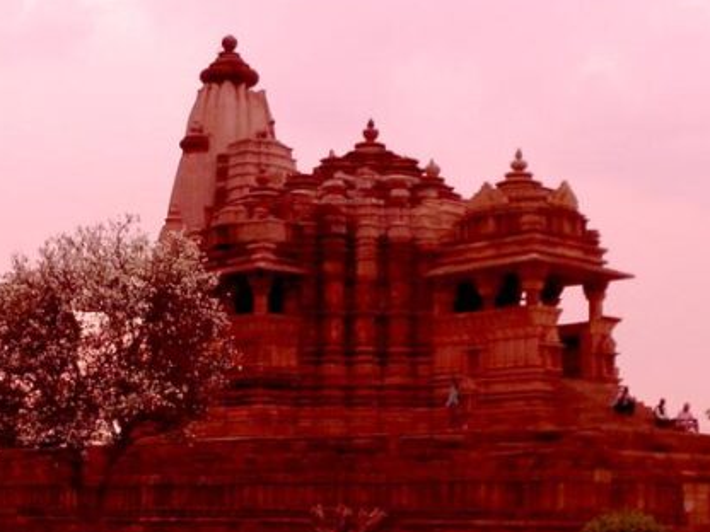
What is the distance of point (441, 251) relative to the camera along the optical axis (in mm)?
36822

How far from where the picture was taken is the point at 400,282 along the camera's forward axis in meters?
37.4

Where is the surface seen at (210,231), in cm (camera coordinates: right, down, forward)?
(-348, -84, 3865)

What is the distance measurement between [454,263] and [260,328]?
4.60 meters

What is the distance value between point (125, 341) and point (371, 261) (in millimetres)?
12367

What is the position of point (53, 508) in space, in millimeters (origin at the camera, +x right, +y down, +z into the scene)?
(-6165, 4981, 32539)

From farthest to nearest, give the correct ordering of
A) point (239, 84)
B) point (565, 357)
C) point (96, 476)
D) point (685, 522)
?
point (239, 84) → point (565, 357) → point (96, 476) → point (685, 522)

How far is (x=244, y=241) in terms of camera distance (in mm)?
37477

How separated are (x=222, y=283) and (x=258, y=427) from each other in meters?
4.36

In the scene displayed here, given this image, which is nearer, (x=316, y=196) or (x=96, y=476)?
(x=96, y=476)

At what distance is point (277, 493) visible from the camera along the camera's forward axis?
94.4 ft

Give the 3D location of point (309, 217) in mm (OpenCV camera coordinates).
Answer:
(-1078, -1147, 38143)

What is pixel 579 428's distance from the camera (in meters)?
26.6

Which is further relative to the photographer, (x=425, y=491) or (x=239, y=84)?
(x=239, y=84)

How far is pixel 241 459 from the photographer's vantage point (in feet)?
96.4

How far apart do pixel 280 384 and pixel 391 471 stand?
900 cm

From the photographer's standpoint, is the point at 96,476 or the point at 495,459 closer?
the point at 495,459

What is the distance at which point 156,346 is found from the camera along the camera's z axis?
25785 mm

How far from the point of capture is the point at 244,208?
38249 mm

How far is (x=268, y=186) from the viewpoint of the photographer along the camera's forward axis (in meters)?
39.9

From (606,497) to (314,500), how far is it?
5.53m

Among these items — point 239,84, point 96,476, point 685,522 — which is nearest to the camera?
point 685,522

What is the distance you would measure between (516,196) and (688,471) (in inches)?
462
